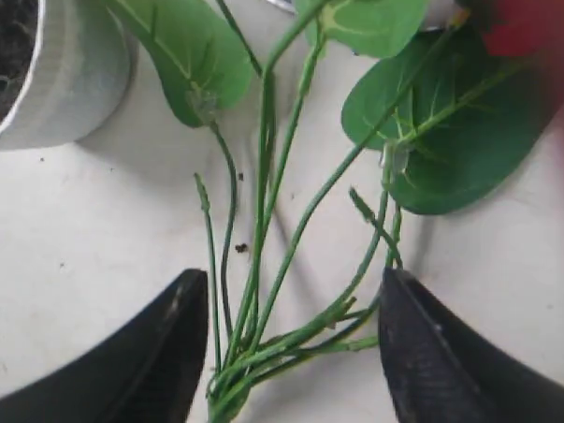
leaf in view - Yep.
